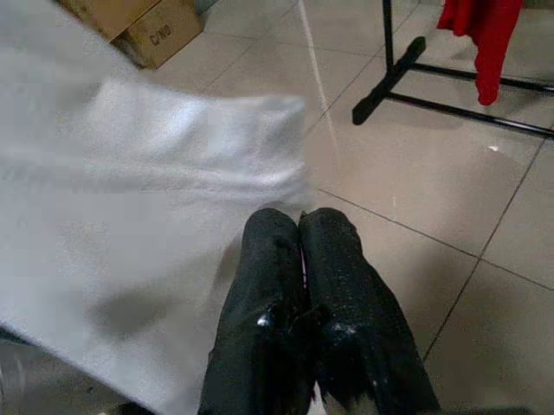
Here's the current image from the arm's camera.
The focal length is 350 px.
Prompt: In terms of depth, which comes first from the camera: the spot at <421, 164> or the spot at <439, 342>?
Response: The spot at <439, 342>

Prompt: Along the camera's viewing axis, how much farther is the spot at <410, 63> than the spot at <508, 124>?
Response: 16.9 centimetres

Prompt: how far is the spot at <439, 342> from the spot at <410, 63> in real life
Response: 76.1 centimetres

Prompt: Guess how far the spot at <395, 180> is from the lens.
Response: 84.8 centimetres

